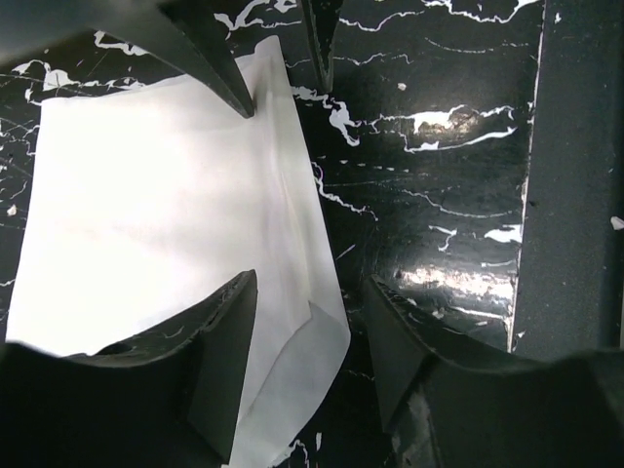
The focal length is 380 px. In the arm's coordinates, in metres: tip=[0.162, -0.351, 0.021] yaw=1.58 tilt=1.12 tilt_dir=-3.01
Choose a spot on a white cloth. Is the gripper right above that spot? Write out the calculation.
White cloth: at (166, 194)
Where the gripper would land: (315, 289)
Error right in the image ≈ -0.076 m
Error up in the image ≈ 0.048 m
Image right, in the arm's axes = (cos(yaw), sin(yaw)) = (cos(1.58), sin(1.58)) = (-0.009, 1.000)
Image up, in the arm's axes = (-sin(yaw), cos(yaw)) = (-1.000, -0.009)
Move = error right × image right + error up × image up = -0.076 × (-0.009, 1.000) + 0.048 × (-1.000, -0.009) = (-0.047, -0.076) m
Target = tip + move = (0.162, -0.351) + (-0.047, -0.076) = (0.115, -0.427) m
Distance to move = √((-0.047)² + (-0.076)²) = 0.089 m
Lined up (within 0.02 m)? 0.089 ≥ 0.02, so no
